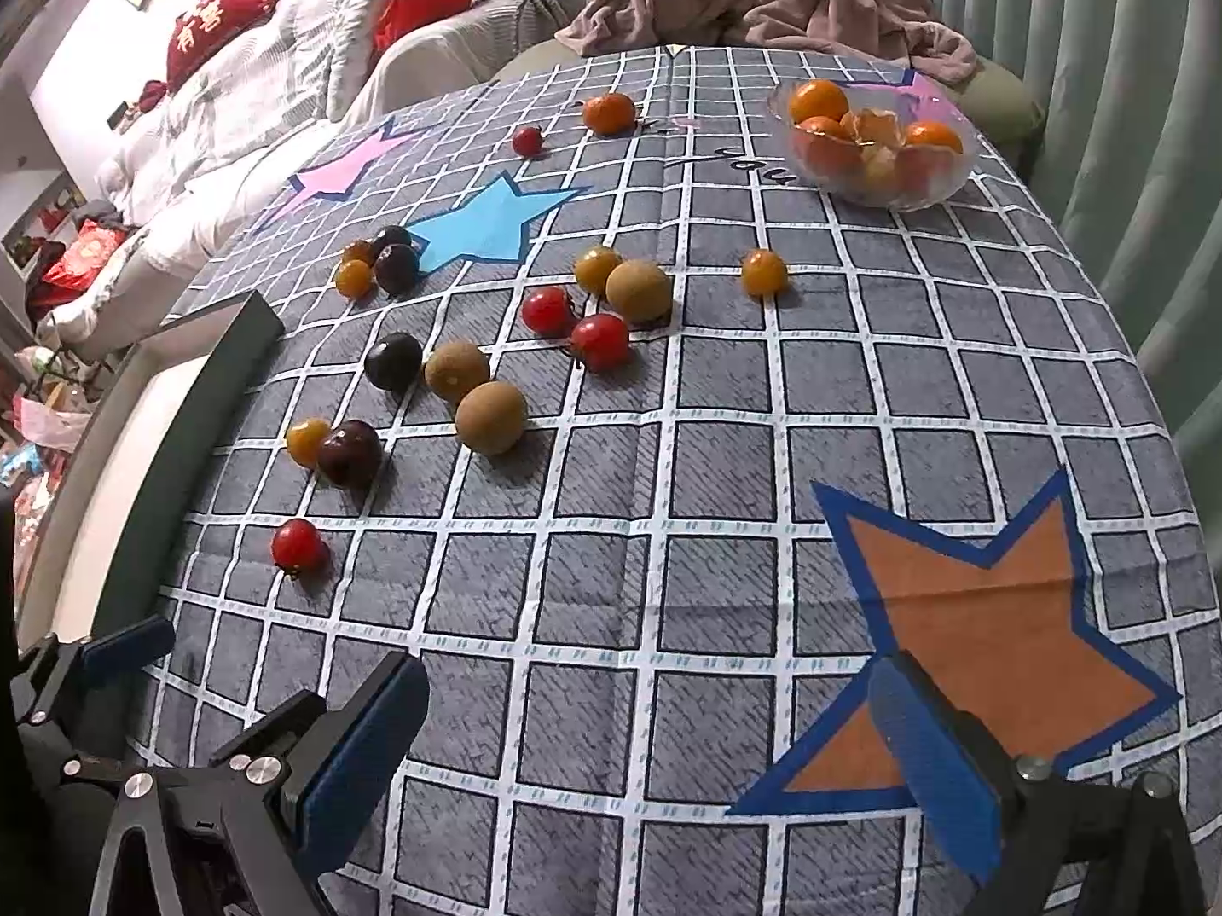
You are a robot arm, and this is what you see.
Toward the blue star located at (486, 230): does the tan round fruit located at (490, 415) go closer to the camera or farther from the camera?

farther

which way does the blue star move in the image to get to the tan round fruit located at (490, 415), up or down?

down

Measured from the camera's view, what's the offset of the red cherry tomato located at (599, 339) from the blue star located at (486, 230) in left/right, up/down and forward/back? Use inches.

3.0 to the right / 4.0 down / 3.2 back

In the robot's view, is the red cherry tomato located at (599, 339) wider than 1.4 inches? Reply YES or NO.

NO

